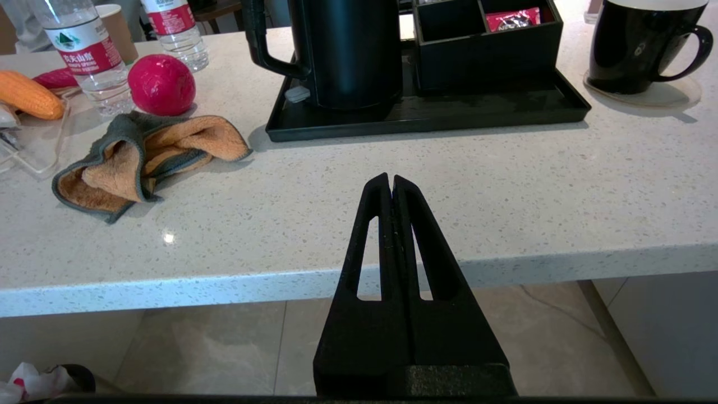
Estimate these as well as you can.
Is the kettle located at [348, 51] more than 800 mm from where the picture was taken? Return a boolean.
false
How distant is the surface at [662, 119] from the kettle located at [348, 51]?
352 mm
In terms of distance from the camera, does the cup located at [645, 45] exceed the surface at [471, 244]? Return a boolean.
true
